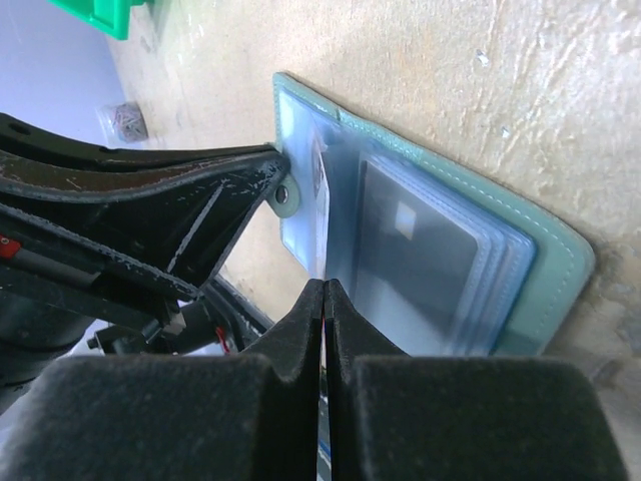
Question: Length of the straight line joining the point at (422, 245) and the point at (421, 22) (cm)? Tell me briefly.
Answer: 6.9 centimetres or so.

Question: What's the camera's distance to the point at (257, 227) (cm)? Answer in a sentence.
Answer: It's roughly 29.7 centimetres from the lens.

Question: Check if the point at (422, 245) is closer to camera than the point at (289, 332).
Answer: No

